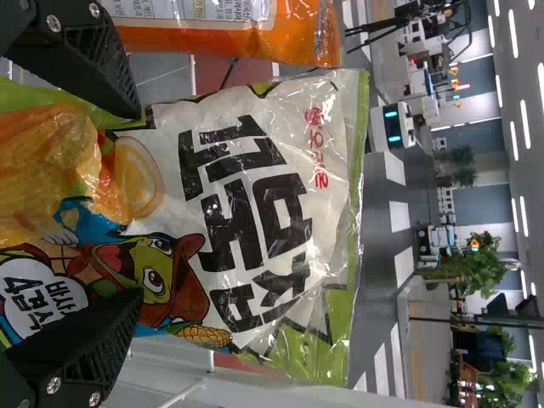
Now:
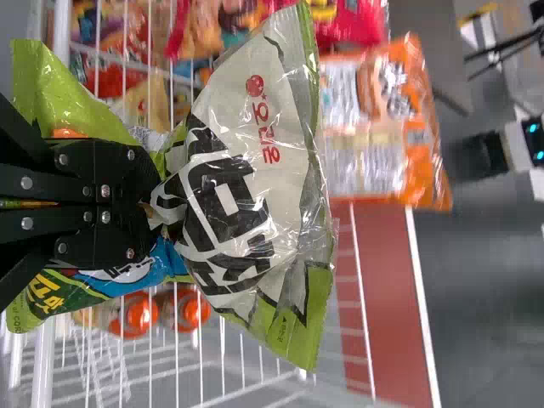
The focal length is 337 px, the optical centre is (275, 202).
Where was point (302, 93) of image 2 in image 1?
moved
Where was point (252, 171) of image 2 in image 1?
moved
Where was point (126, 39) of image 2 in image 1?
out of view
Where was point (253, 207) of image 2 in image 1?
moved
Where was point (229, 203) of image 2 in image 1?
moved
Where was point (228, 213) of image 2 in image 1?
moved
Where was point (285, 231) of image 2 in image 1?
moved
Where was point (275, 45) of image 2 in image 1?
moved
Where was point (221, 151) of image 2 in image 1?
moved
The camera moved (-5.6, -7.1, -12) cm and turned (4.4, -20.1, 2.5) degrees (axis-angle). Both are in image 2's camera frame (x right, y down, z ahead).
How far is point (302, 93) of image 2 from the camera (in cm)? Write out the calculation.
Same point in image 1: it moved, so can't triangulate
Depth ≈ 14.6 cm
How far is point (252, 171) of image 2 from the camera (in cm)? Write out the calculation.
Same point in image 1: it moved, so can't triangulate
Depth ≈ 14.3 cm
